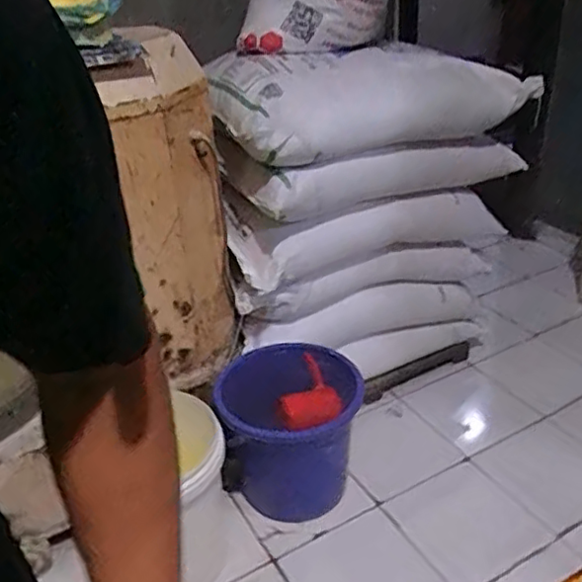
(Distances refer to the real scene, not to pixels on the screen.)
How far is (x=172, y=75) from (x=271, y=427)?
0.789 metres

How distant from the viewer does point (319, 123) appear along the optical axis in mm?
1589

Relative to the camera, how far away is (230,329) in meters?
1.572

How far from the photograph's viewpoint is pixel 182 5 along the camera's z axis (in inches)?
62.40

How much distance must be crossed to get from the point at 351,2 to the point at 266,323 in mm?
811

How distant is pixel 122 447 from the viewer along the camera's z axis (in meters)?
0.396

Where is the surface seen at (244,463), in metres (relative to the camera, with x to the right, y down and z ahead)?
(-0.116, 0.431, 1.563)

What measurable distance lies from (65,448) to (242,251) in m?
1.153

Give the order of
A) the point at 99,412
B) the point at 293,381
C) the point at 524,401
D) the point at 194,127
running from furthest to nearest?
the point at 524,401, the point at 293,381, the point at 194,127, the point at 99,412

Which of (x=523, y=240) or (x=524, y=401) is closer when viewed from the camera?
(x=524, y=401)

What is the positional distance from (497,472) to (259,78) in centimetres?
113.8

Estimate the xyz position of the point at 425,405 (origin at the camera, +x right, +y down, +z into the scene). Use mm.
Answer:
(415, 354, 1938)

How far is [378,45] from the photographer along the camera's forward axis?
153.9 centimetres

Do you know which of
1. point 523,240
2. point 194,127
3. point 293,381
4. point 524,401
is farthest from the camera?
point 523,240

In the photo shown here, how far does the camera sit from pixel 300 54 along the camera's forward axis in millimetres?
1571

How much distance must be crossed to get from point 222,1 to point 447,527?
1.420 m

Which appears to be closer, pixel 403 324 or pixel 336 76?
pixel 336 76

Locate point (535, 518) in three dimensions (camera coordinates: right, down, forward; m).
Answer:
(0.585, 0.545, 1.503)

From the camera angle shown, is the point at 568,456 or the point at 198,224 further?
the point at 568,456

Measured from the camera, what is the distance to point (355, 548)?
1.440m

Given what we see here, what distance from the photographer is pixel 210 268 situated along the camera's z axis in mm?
1483

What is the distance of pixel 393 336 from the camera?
6.417 ft

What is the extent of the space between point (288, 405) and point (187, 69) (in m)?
0.770
